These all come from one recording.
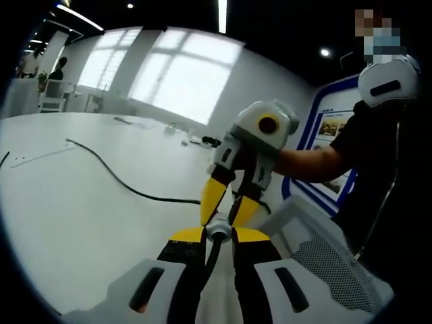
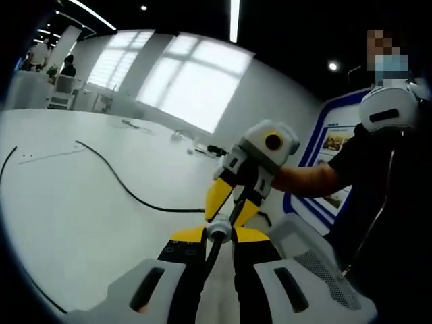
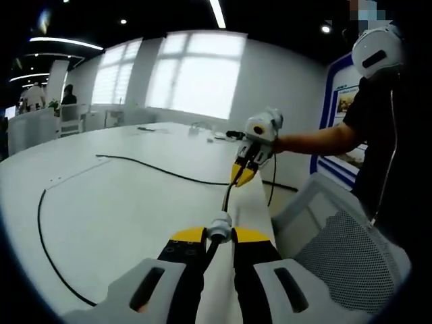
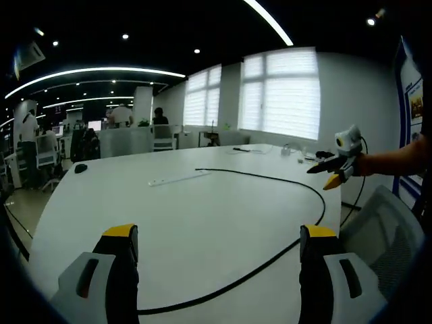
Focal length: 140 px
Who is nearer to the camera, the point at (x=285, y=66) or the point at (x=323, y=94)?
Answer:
point at (x=323, y=94)
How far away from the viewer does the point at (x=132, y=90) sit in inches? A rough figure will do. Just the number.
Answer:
192
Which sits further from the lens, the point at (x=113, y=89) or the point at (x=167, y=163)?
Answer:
point at (x=113, y=89)
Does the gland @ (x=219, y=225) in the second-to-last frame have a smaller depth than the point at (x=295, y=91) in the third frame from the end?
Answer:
Yes.
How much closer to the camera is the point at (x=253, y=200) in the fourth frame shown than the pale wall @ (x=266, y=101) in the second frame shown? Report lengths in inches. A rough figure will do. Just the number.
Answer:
67
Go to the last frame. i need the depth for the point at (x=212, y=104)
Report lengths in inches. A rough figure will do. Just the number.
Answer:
143
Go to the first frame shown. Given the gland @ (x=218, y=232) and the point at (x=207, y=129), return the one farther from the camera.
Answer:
point at (x=207, y=129)
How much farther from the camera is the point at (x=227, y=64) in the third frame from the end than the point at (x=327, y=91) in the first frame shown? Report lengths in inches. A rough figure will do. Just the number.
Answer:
24
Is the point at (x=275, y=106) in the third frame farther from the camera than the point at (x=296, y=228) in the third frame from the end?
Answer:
Yes.
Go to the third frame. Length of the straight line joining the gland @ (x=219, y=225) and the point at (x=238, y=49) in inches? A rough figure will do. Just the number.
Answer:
108
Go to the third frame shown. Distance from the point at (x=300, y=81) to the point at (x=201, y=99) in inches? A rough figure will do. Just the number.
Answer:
69
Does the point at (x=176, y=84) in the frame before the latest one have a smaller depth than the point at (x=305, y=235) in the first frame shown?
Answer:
No.
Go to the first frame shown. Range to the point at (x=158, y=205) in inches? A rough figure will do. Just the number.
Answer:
12
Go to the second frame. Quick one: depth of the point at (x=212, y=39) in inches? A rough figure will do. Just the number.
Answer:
81
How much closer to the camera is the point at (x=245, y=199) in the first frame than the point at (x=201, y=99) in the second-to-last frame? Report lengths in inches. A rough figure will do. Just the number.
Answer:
84
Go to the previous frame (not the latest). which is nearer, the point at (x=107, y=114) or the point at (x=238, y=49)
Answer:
point at (x=238, y=49)
